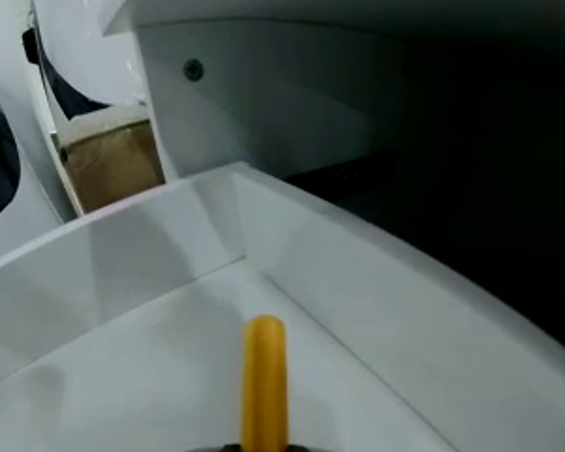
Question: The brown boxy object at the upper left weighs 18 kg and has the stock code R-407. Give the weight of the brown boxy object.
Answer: 18 kg

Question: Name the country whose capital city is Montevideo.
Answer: Montevideo is the capital of Uruguay.

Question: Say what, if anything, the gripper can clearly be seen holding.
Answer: Nothing is clearly being held; only a rounded yellow-orange rod reaches in from the bottom edge.

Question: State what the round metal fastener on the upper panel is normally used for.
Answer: Holding parts together

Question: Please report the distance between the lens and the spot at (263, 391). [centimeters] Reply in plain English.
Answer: The distance from the camera to the spot at (263, 391) is 9.7 cm.

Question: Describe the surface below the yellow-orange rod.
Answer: It is the flat white bottom of what looks like an open drawer or tray with raised sides.

